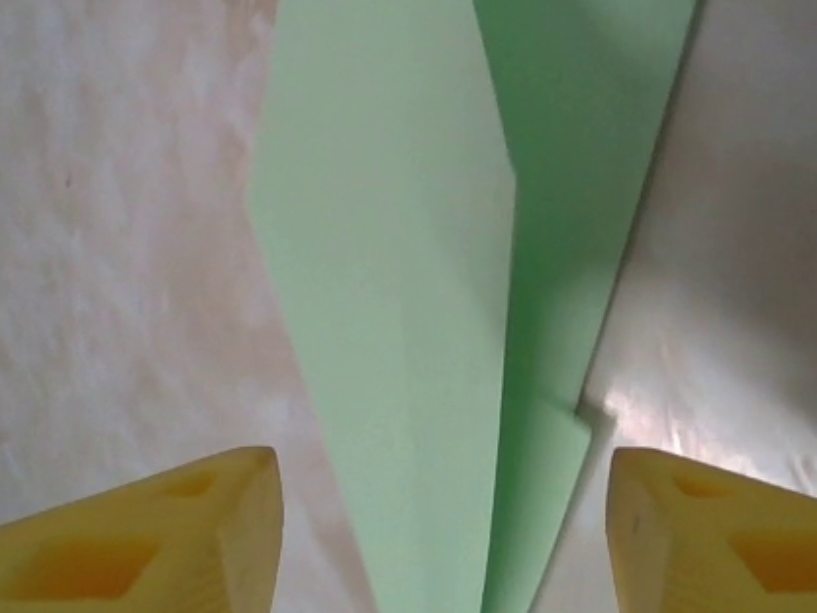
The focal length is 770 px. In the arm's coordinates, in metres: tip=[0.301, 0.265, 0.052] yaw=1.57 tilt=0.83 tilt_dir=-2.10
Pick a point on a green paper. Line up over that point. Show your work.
Green paper: pixel (383, 192)
Where the gripper would land: (619, 404)
Error right in the image: about -0.053 m
Error up in the image: about 0.032 m
Image right, in the arm's axes = (cos(yaw), sin(yaw)) = (cos(1.57), sin(1.57)) = (0.001, 1.000)
Image up, in the arm's axes = (-sin(yaw), cos(yaw)) = (-1.000, 0.001)
Move = error right * image right + error up * image up = -0.053 * (0.001, 1.000) + 0.032 * (-1.000, 0.001) = (-0.032, -0.053) m
New position = tip + move = (0.301, 0.265) + (-0.032, -0.053) = (0.269, 0.212) m
Length of the move = sqrt((-0.032)^2 + (-0.053)^2) = 0.062 m
Lined up before the move (within 0.02 m)? 0.062 >= 0.02, so no
